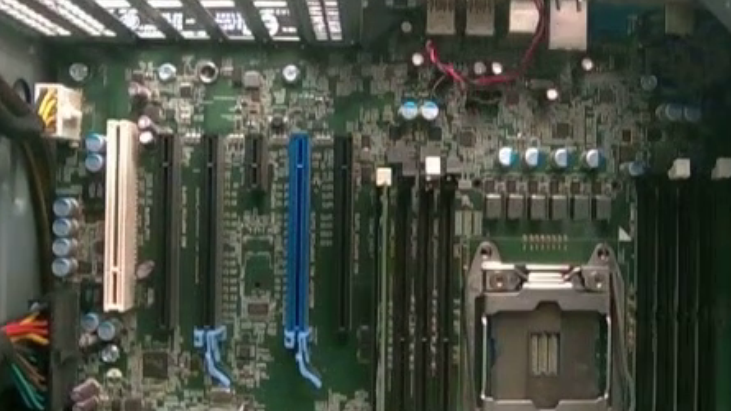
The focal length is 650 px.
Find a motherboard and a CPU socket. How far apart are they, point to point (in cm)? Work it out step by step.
Motherboard: pixel (321, 247), depth ≈ 30.7 cm
CPU socket: pixel (536, 346), depth ≈ 30.5 cm
Difference across the image ≈ 11.2 cm
Depth difference = 30.7 − 30.5 = 0.2 cm
Distance = √(difference across the image² + depth difference²) = √(11.2² + 0.2²) = 11.2 cm
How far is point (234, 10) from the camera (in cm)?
25.8
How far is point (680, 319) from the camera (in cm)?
30.7
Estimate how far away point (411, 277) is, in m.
0.305
